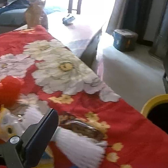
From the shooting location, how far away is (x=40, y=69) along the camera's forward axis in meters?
0.352

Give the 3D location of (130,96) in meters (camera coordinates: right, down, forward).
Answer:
(0.391, 0.110, 1.150)

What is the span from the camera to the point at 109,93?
0.296m

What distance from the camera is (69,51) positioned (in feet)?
1.405

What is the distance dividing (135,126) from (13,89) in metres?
0.236

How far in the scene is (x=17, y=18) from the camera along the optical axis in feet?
4.976

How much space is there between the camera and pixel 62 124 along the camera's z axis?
0.732 feet

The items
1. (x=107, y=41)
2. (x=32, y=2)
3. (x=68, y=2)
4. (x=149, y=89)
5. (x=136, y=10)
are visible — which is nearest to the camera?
(x=32, y=2)

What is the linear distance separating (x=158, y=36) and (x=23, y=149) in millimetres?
1988

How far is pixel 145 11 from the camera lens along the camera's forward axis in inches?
65.87

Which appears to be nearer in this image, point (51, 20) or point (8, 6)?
point (51, 20)

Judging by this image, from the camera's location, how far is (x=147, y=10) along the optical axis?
1.657 meters

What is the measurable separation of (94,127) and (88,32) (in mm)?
989

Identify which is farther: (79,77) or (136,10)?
(136,10)

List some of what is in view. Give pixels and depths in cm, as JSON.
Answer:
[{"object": "red flowered blanket", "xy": [139, 150], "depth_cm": 19.3}]

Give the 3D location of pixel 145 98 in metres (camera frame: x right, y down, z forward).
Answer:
(0.530, 0.131, 1.128)

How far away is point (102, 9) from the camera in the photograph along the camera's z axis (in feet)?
7.851

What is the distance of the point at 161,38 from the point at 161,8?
49.3 centimetres
